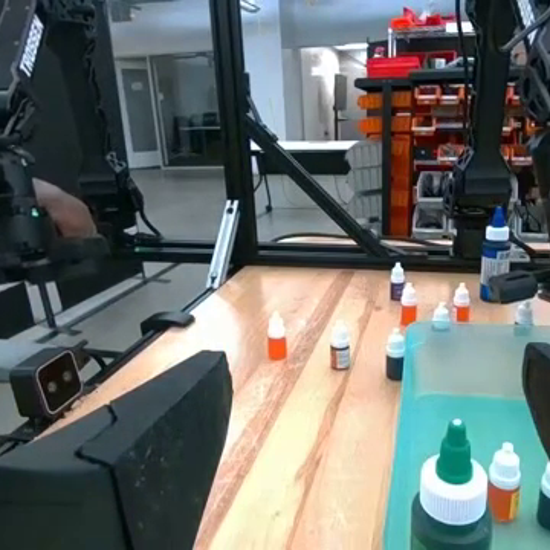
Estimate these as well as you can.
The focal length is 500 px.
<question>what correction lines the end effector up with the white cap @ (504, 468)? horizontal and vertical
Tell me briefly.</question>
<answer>Move 9.2 cm right and 15.1 cm down.</answer>
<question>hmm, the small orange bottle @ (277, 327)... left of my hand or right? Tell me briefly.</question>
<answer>Left!</answer>
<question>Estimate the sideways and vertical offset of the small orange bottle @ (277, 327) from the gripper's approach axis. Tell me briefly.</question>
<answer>Go 6.4 cm left and 16.7 cm down.</answer>
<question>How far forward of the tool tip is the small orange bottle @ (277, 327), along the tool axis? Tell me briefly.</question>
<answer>It's 35.4 cm.</answer>
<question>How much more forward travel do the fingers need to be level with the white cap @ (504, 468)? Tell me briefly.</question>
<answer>Around 13.7 cm forward.</answer>
